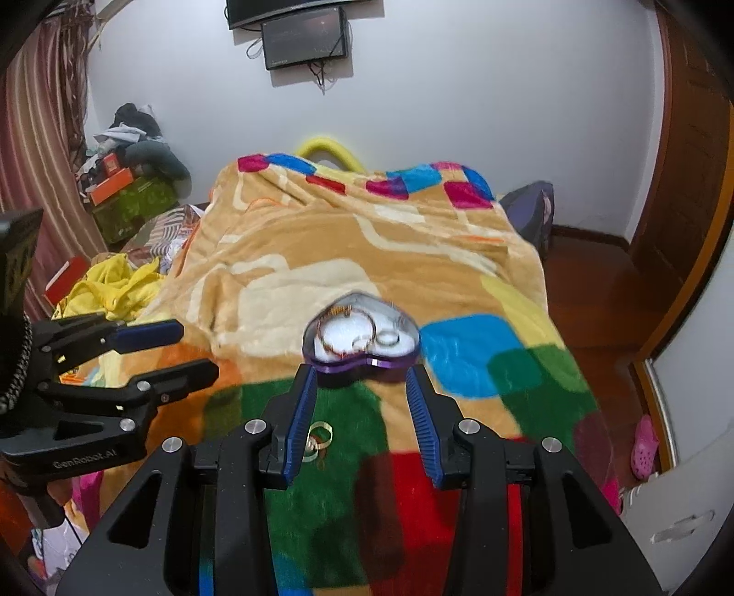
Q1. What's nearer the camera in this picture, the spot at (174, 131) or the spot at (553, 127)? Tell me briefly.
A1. It's the spot at (553, 127).

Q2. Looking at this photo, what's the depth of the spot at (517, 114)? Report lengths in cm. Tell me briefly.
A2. It's 100.3 cm away.

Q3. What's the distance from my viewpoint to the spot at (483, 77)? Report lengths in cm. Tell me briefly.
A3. Maybe 91.6 cm.

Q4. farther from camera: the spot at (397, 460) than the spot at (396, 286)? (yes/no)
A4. no

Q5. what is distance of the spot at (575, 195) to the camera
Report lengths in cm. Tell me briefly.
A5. 121.8 cm.

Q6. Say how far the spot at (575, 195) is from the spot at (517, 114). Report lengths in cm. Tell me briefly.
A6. Around 62.3 cm.

